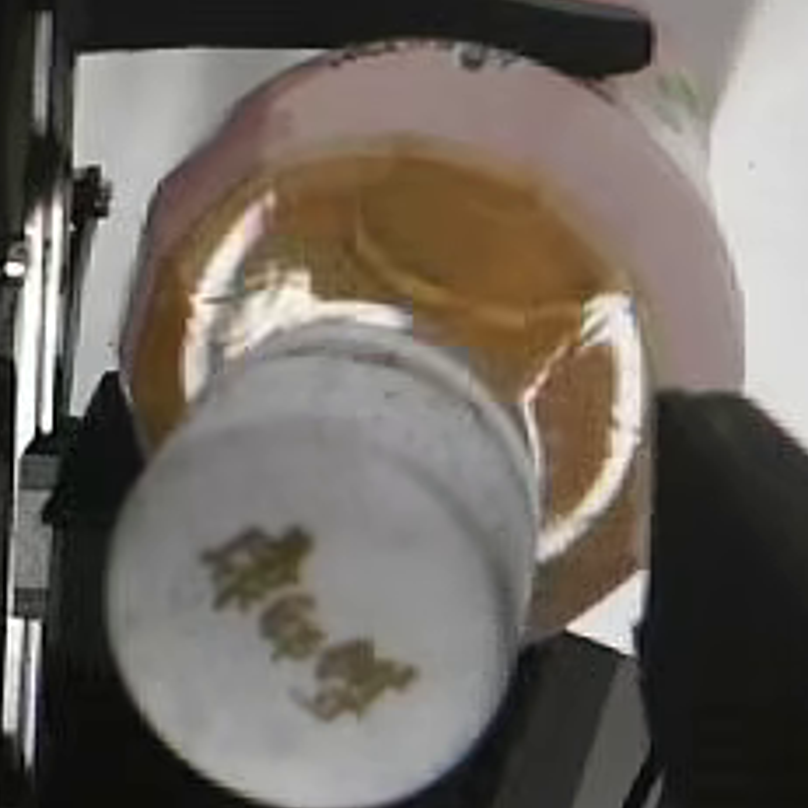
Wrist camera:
1. Find the true width of the cap located at 323,578. Use cm.
2.7 cm.
2. So how far away from us is the cap located at 323,578 in this picture? Use cm.
11.1 cm.
